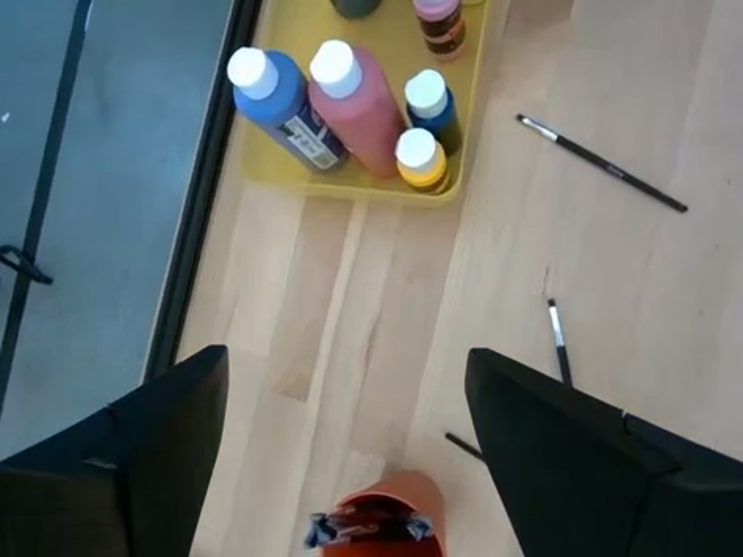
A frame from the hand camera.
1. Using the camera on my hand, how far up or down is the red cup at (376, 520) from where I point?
Down by 0.213 m.
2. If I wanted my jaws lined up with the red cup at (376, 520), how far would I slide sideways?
Right by 0.041 m.
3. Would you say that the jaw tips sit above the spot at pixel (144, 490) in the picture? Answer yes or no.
Yes.
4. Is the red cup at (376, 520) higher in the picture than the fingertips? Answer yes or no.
No.
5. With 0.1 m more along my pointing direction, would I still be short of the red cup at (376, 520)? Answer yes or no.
Yes.
